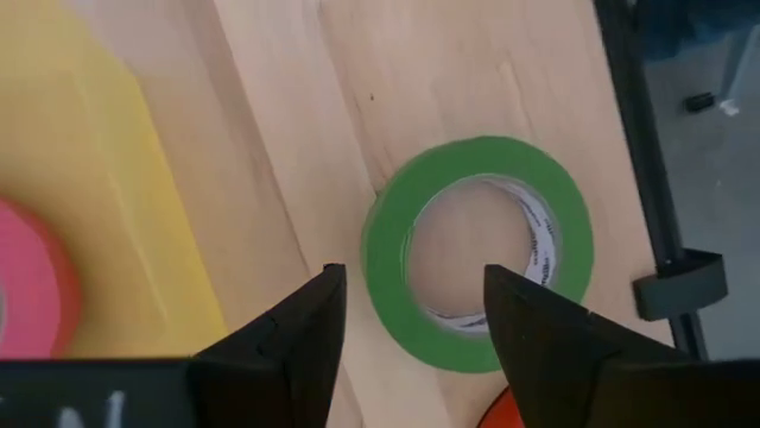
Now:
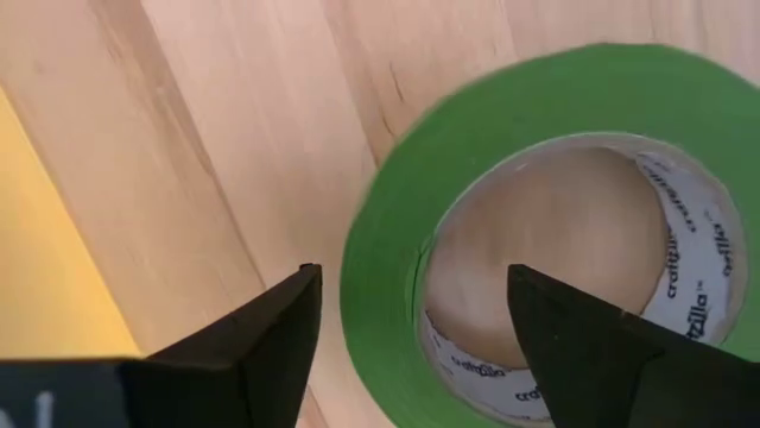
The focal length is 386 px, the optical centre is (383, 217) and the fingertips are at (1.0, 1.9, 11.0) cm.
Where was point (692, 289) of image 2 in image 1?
[543, 256]
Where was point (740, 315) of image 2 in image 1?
[561, 263]
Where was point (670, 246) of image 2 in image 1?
[532, 237]
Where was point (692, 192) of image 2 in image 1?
[536, 205]
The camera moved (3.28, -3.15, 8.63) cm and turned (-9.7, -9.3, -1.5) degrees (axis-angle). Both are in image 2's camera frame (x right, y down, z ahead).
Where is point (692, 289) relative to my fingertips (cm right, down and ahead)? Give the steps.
Match in image 1: (543, 256)
Lens distortion: small
Without the rotation = (543, 256) rotated by (9.7, 9.3, 1.5) degrees = (621, 196)
Disparity in y = 196 - 289 = -93 px
Pixels from centre = 196 - 217 = -21 px
Depth = (focal length * move down - pixels from centre * move ahead) / disparity = (386 * (-3.15) - (-21) * 8.63) / (-93) = (-1215.9 - (-181.23)) / (-93) = -1034.67 / (-93) = 11.1 cm
Right of the camera = (x - centre x) * depth / focal length = (692 - 383) * 11.1 / 386 = 8.9 cm
Down from the camera = (y - centre y) * depth / focal length = (289 - 217) * 11.1 / 386 = 2.1 cm
From the fingertips = (right, down, depth) - fingertips = (8.9, 2.1, 11.1) - (1.0, 1.9, 11.0) = (7.9, 0.2, 0.1) cm
Between the fingers? no
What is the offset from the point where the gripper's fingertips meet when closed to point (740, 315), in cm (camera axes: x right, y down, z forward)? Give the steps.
Match in image 1: (561, 263)
Lens distortion: small
Without the rotation = (561, 263) rotated by (9.7, 9.3, 1.5) degrees = (642, 204)
Disparity in y = 204 - 315 = -111 px
Pixels from centre = 204 - 217 = -13 px
Depth = (focal length * move down - pixels from centre * move ahead) / disparity = (386 * (-3.15) - (-13) * 8.63) / (-111) = (-1215.9 - (-112.19)) / (-111) = -1103.71 / (-111) = 9.9 cm
Right of the camera ≈ 9.3 cm
Down from the camera ≈ 2.6 cm
From the fingertips = (right, down, depth) - fingertips = (9.3, 2.6, 9.9) - (1.0, 1.9, 11.0) = (8.3, 0.7, -1.1) cm
Between the fingers? no
